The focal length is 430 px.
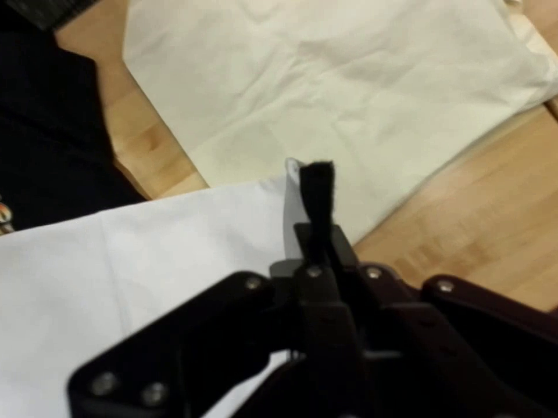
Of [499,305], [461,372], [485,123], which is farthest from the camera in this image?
[485,123]

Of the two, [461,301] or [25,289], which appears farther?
[25,289]

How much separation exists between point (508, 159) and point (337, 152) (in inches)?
7.14

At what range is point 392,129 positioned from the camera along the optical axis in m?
0.491

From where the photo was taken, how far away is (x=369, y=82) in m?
0.497

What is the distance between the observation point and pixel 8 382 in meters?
0.503

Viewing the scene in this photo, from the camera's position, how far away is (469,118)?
48.3 centimetres

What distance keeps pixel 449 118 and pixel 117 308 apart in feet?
1.448

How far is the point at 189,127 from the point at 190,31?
0.119 metres

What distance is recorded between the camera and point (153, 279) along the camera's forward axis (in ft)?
1.645

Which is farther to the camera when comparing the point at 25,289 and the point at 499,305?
the point at 25,289

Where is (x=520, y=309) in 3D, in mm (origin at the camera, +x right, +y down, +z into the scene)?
(62, 26, 115)

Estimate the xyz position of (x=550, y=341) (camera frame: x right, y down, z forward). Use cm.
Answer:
(6.1, 3.0, 10.2)

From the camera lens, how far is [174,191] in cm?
50.9

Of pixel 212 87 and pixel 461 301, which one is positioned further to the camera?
pixel 212 87

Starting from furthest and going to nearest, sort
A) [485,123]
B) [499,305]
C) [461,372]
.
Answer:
[485,123]
[499,305]
[461,372]

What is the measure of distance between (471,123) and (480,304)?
0.416 m

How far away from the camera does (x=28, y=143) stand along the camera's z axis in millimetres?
511

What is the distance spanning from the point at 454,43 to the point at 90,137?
43.2 centimetres

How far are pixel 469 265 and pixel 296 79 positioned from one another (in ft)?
0.932

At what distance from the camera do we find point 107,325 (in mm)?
502

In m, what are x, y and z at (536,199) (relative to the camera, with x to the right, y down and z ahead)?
(0.273, -0.010, 0.479)

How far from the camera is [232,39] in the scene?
0.510 metres
